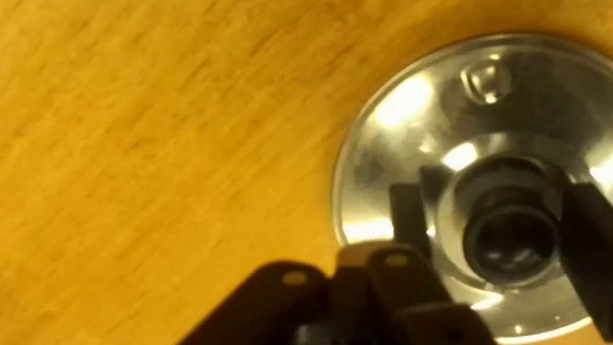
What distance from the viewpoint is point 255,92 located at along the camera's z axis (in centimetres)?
18.2

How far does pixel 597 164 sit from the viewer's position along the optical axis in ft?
0.548

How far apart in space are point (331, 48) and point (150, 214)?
7.4cm

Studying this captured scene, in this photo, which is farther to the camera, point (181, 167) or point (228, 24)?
point (181, 167)

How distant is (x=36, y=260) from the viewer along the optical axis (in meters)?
0.217

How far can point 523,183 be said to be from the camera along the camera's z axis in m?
0.165

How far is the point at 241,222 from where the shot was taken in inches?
7.90

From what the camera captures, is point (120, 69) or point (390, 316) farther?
point (120, 69)

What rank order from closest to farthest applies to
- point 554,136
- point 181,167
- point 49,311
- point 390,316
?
point 390,316 → point 554,136 → point 181,167 → point 49,311

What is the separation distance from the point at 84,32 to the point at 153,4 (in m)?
0.020

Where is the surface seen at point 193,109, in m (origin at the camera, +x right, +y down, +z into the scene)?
(-0.030, -0.017, 0.187)

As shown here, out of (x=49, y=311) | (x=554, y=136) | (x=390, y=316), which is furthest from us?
(x=49, y=311)

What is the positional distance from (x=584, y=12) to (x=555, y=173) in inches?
1.60

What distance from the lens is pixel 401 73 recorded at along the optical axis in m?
0.172

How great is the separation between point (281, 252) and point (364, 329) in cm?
8.8

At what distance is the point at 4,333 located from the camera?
9.17 inches

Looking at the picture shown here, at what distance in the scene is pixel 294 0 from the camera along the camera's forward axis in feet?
0.556

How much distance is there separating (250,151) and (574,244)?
0.291 feet

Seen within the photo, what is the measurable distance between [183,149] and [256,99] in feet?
0.086

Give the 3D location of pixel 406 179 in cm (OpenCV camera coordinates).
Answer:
(2.6, 0.2, 17.7)

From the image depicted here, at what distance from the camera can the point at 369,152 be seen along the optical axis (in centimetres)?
17.8

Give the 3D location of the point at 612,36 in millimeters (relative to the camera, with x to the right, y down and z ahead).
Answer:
(76, -34, 161)

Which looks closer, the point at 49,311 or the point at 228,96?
the point at 228,96
